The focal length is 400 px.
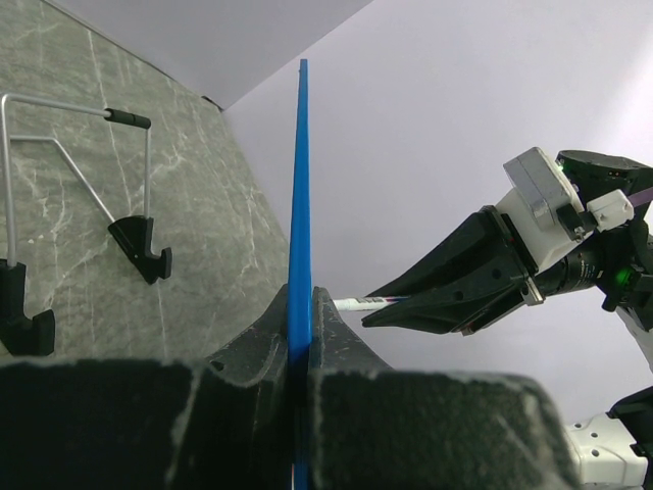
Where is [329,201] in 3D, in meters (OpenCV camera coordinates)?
(0.008, -0.095, 0.830)

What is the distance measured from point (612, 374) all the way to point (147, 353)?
750 millimetres

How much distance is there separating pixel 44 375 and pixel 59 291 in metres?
0.333

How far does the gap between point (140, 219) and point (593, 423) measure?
0.552m

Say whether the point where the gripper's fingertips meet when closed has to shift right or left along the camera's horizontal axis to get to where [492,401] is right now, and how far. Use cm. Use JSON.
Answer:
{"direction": "right", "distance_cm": 2.0}

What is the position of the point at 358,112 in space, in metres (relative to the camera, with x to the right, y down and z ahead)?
(0.068, -0.275, 0.815)

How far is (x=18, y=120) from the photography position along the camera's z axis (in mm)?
364

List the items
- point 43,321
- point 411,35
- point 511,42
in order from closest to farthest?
1. point 43,321
2. point 511,42
3. point 411,35

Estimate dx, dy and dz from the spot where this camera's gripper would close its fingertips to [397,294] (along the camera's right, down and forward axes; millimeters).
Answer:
(64, 20, 171)

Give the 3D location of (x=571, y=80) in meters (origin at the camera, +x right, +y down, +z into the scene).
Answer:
(0.440, -0.298, 0.704)

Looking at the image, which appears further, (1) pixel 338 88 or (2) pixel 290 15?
(1) pixel 338 88

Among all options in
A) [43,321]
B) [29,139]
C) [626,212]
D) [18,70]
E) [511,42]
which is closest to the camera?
[626,212]

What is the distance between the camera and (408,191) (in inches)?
30.87

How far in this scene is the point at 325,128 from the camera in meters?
0.834

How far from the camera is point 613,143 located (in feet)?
2.247

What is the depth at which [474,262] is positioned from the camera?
0.302m

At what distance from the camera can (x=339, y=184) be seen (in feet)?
2.705

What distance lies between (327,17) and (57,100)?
561 millimetres

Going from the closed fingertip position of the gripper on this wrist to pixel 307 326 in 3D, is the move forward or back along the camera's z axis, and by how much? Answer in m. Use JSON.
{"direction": "back", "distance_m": 0.051}

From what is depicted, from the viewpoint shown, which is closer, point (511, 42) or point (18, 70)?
point (18, 70)

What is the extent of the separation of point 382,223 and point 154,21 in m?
0.525

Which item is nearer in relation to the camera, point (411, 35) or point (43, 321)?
point (43, 321)

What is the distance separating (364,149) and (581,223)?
613 millimetres

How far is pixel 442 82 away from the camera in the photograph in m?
0.768

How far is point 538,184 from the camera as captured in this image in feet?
0.787

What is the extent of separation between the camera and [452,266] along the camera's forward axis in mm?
307

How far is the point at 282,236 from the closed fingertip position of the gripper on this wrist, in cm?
66.2
